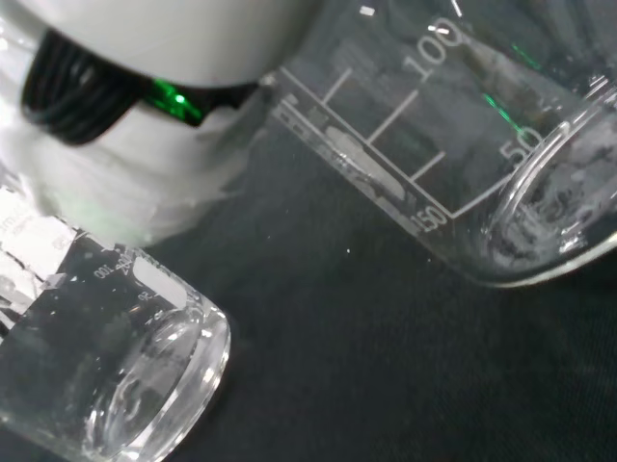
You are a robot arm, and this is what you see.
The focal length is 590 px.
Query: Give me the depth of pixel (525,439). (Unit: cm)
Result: 10.4 centimetres
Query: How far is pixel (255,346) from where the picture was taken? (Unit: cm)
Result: 18.6 centimetres
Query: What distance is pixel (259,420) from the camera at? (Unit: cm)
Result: 16.0 centimetres
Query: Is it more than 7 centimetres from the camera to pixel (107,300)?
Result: Yes
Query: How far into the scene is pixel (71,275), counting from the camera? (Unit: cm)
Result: 16.7 centimetres
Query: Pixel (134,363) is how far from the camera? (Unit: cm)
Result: 17.4 centimetres
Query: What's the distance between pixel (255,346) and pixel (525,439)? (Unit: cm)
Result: 9.9 centimetres
